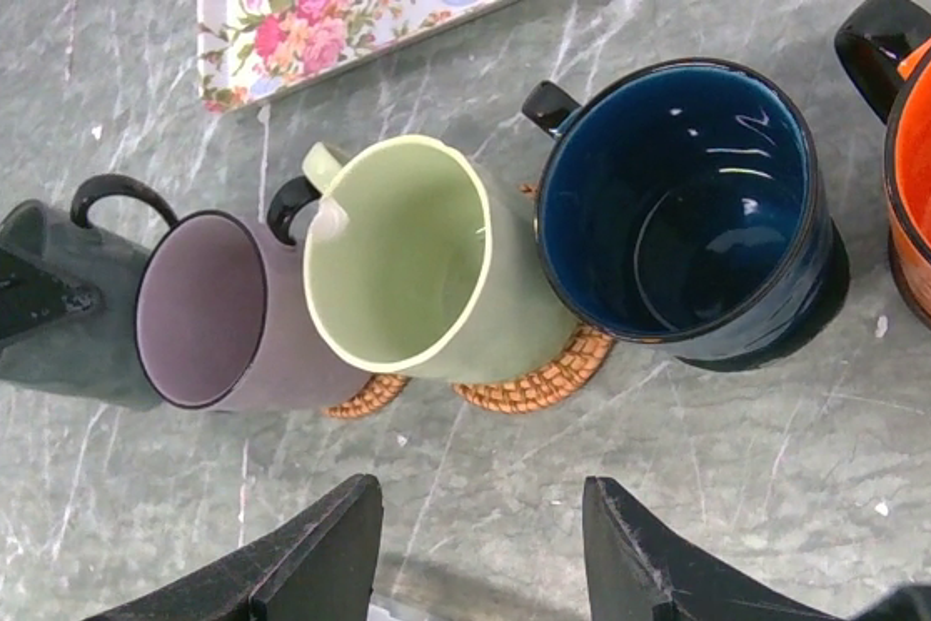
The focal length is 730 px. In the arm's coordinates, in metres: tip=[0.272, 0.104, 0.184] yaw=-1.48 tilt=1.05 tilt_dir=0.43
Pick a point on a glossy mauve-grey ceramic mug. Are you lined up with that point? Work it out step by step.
Glossy mauve-grey ceramic mug: at (207, 267)
Where the gripper would land if lowered straight down: (710, 476)
Error right in the image ≈ -0.214 m
Error up in the image ≈ 0.098 m
Image right, in the arm's axes = (cos(yaw), sin(yaw)) = (cos(-1.48), sin(-1.48)) = (0.091, -0.996)
Image up, in the arm's axes = (-sin(yaw), cos(yaw)) = (0.996, 0.091)
Move = error right × image right + error up × image up = -0.214 × (0.091, -0.996) + 0.098 × (0.996, 0.091) = (0.078, 0.222) m
Target = tip + move = (0.272, 0.104) + (0.078, 0.222) = (0.350, 0.326) m
Distance to move = √(0.078² + 0.222²) = 0.235 m
Lined up (within 0.02 m)? 0.235 ≥ 0.02, so no
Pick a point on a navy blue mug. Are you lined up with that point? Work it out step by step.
Navy blue mug: at (684, 226)
Where the gripper would land if lowered straight down: (710, 476)
Error right in the image ≈ -0.005 m
Error up in the image ≈ 0.103 m
Image right, in the arm's axes = (cos(yaw), sin(yaw)) = (cos(-1.48), sin(-1.48)) = (0.091, -0.996)
Image up, in the arm's axes = (-sin(yaw), cos(yaw)) = (0.996, 0.091)
Move = error right × image right + error up × image up = -0.005 × (0.091, -0.996) + 0.103 × (0.996, 0.091) = (0.102, 0.014) m
Target = tip + move = (0.272, 0.104) + (0.102, 0.014) = (0.374, 0.118) m
Distance to move = √(0.102² + 0.014²) = 0.103 m
Lined up (within 0.02 m)? 0.103 ≥ 0.02, so no
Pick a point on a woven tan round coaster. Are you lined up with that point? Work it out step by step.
Woven tan round coaster: at (379, 391)
Where the gripper would land if lowered straight down: (710, 476)
Error right in the image ≈ -0.169 m
Error up in the image ≈ 0.042 m
Image right, in the arm's axes = (cos(yaw), sin(yaw)) = (cos(-1.48), sin(-1.48)) = (0.091, -0.996)
Image up, in the arm's axes = (-sin(yaw), cos(yaw)) = (0.996, 0.091)
Move = error right × image right + error up × image up = -0.169 × (0.091, -0.996) + 0.042 × (0.996, 0.091) = (0.026, 0.172) m
Target = tip + move = (0.272, 0.104) + (0.026, 0.172) = (0.298, 0.276) m
Distance to move = √(0.026² + 0.172²) = 0.174 m
Lined up (within 0.02 m)? 0.174 ≥ 0.02, so no
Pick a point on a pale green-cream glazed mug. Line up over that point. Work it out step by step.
Pale green-cream glazed mug: at (434, 304)
Where the gripper would land if lowered straight down: (710, 476)
Error right in the image ≈ -0.122 m
Error up in the image ≈ 0.080 m
Image right, in the arm's axes = (cos(yaw), sin(yaw)) = (cos(-1.48), sin(-1.48)) = (0.091, -0.996)
Image up, in the arm's axes = (-sin(yaw), cos(yaw)) = (0.996, 0.091)
Move = error right × image right + error up × image up = -0.122 × (0.091, -0.996) + 0.080 × (0.996, 0.091) = (0.069, 0.129) m
Target = tip + move = (0.272, 0.104) + (0.069, 0.129) = (0.341, 0.233) m
Distance to move = √(0.069² + 0.129²) = 0.146 m
Lined up to begin with (within 0.02 m)? 0.146 ≥ 0.02, so no
